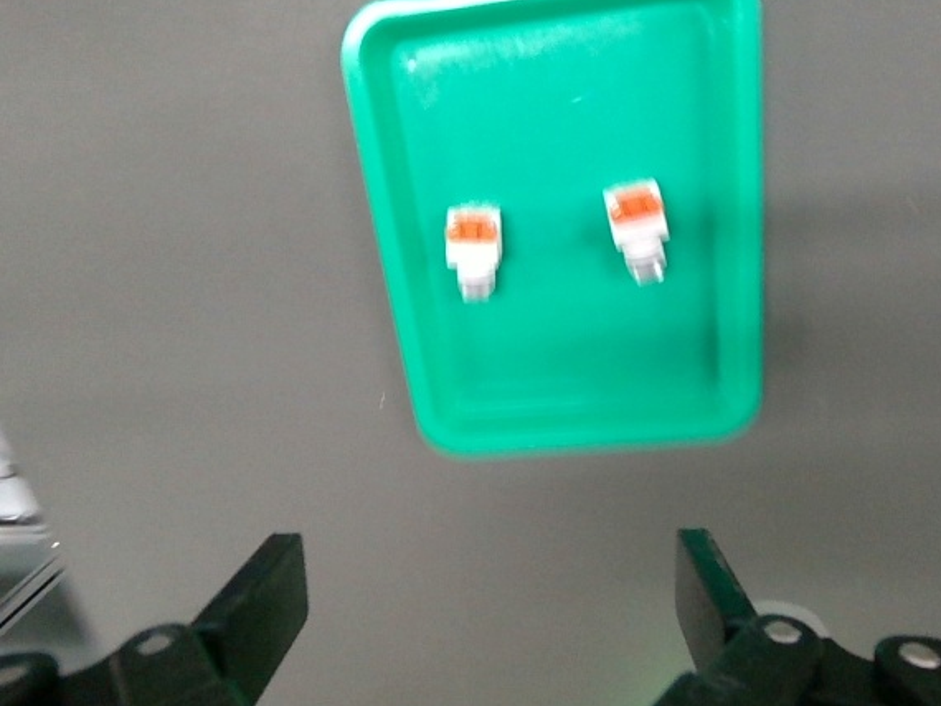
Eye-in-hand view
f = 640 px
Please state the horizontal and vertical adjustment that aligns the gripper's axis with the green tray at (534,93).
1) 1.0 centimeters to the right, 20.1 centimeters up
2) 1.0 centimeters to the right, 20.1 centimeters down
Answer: 1
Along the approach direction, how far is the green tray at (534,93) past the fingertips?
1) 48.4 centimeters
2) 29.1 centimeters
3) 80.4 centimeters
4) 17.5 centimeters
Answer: 2
